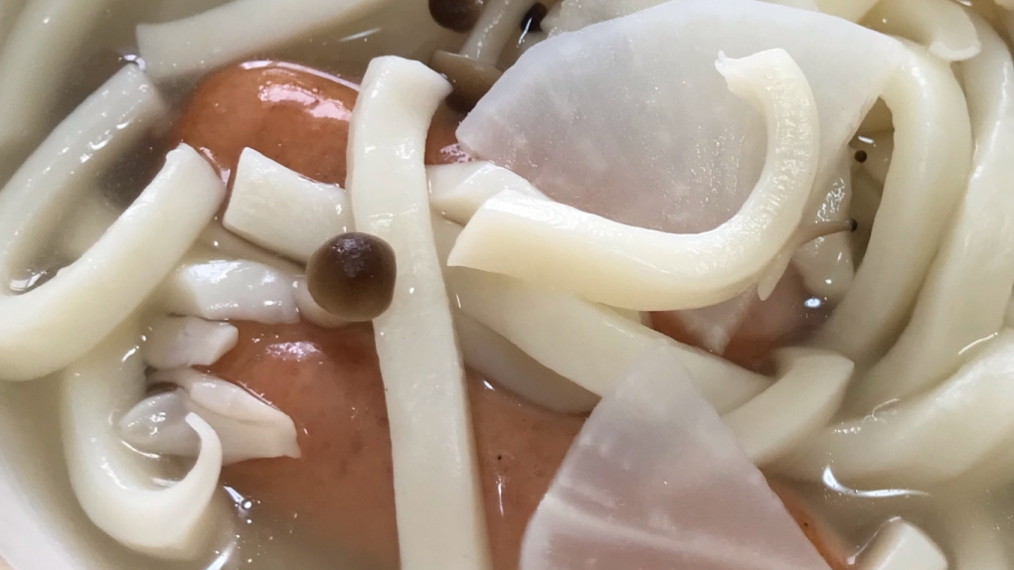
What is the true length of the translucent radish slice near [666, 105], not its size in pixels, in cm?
It comes to about 4.8 cm.
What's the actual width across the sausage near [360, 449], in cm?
Somewhere near 2.6 cm.
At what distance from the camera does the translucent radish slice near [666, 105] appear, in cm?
The camera is 20.2 cm from the translucent radish slice near [666, 105].
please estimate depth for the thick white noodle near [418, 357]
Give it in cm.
19.8 cm.
